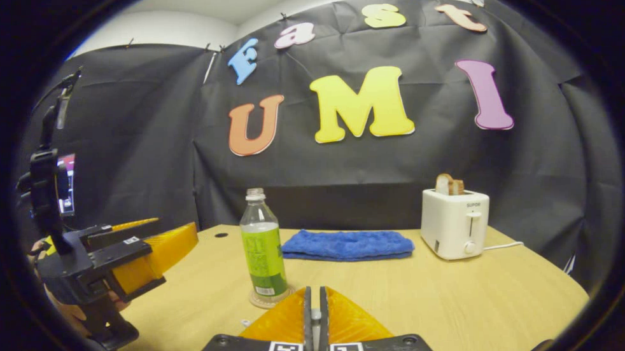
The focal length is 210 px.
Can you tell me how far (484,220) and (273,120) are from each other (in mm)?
817

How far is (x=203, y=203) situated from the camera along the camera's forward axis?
0.912 meters

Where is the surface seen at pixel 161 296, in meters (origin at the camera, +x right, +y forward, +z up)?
(-0.304, 0.251, -0.257)

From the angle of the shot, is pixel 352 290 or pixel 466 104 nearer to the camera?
pixel 352 290

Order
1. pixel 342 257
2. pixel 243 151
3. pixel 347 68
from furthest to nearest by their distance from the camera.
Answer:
pixel 243 151 > pixel 347 68 > pixel 342 257

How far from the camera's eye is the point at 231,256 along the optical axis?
0.497 metres

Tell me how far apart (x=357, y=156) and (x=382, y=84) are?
1.052 ft

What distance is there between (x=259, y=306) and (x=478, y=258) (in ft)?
1.541

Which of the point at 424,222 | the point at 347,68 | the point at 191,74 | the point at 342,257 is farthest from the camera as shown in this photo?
the point at 191,74

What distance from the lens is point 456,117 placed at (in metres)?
0.507

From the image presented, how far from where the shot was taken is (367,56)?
2.201ft

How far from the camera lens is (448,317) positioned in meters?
0.170

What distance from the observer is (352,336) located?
0.215ft

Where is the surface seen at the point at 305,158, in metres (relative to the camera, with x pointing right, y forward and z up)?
(-0.024, 0.748, 0.070)

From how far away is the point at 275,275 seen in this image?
0.273m

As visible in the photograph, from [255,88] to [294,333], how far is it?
3.428ft

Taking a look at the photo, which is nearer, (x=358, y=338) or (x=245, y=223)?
(x=358, y=338)

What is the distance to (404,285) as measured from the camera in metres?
0.293

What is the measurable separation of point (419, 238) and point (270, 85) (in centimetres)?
92.0

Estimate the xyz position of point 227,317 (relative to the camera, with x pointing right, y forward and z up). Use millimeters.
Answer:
(-136, 223, -243)

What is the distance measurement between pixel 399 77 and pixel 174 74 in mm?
1231

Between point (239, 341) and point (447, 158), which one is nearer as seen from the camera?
point (239, 341)

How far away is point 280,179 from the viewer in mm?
783
